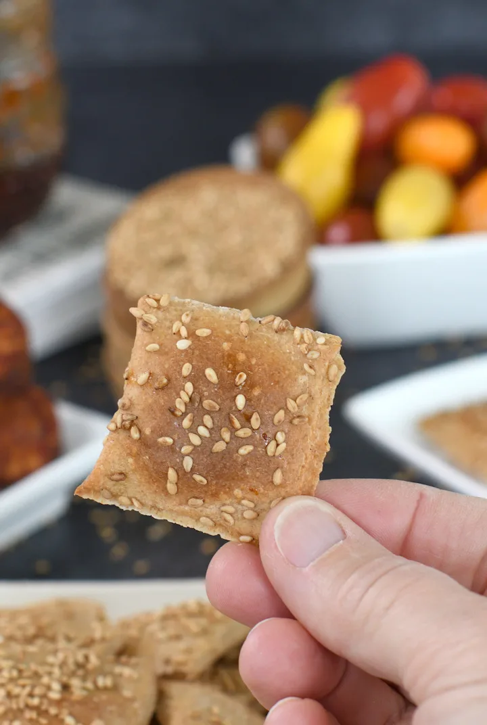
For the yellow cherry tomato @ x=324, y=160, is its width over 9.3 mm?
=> Yes.
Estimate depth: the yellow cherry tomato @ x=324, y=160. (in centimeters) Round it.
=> 47 cm.
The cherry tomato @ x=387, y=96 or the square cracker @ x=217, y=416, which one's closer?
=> The square cracker.
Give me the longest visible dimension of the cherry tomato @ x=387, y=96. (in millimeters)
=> 36 mm.
